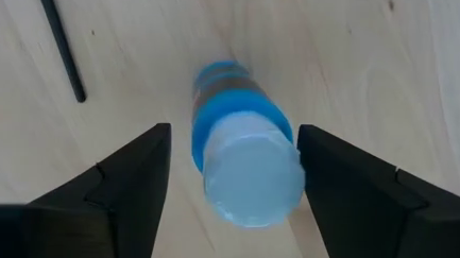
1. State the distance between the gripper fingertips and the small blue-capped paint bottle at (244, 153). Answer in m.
0.021 m
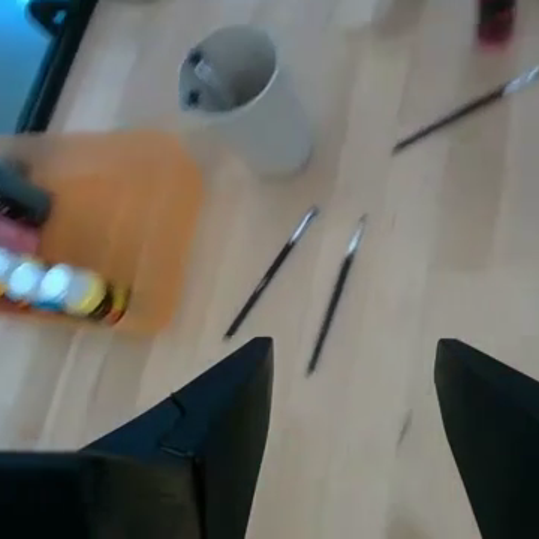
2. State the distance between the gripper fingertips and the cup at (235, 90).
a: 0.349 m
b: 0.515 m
a: 0.349 m
